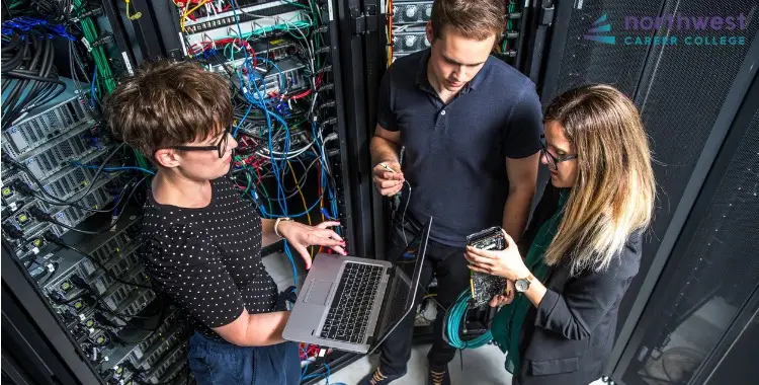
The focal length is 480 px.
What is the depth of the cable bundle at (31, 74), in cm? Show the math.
Opposite edges: (7, 19), (4, 131)
Real size ≈ 28.9 cm
Size in pixels = √((7 − 4)² + (131 − 19)²) = 112 px
Depth = focal length × real size ÷ size in pixels = 480 × 28.9 ÷ 112 = 123.9 cm
